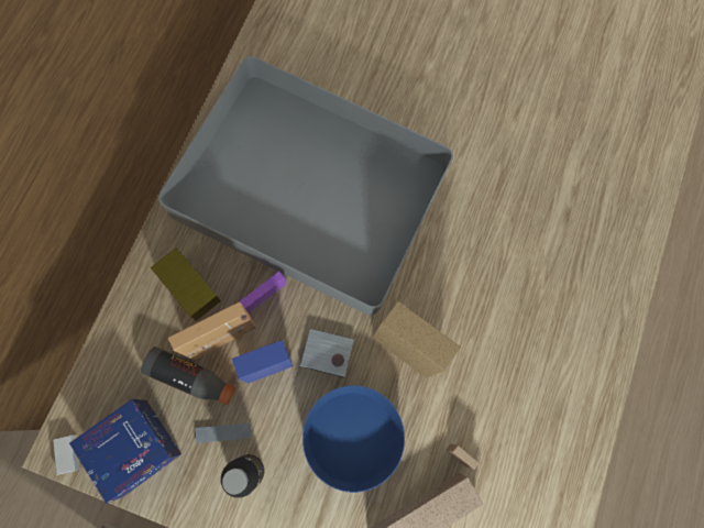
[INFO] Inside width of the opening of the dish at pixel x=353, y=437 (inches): 6
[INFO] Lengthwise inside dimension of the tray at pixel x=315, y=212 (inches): 15
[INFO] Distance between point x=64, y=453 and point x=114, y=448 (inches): 4
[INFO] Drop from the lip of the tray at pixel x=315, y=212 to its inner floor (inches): 2
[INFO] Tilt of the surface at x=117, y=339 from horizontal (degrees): 0
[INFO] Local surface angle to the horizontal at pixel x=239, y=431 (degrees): 0
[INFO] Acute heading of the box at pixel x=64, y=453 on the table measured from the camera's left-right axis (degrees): 77
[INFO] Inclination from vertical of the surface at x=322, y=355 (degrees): 90
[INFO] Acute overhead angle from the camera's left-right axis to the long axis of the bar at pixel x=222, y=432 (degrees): 5
